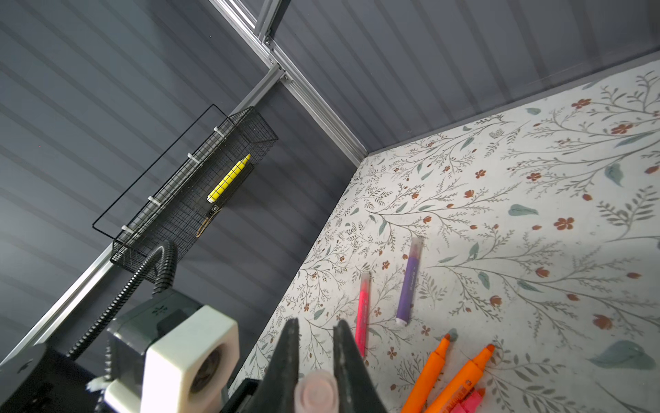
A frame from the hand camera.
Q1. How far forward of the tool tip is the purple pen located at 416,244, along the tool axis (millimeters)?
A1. 249

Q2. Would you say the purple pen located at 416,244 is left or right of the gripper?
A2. right

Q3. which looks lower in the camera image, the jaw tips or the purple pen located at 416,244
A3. The jaw tips.

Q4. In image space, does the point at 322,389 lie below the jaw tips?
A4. Yes.

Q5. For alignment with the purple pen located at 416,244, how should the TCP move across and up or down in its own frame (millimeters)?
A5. 155 right, then 137 down

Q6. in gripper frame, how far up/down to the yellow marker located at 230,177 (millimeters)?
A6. 79 down

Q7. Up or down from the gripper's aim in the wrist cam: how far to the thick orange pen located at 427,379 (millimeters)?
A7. 184 down

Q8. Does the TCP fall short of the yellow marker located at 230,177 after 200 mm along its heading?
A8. Yes.

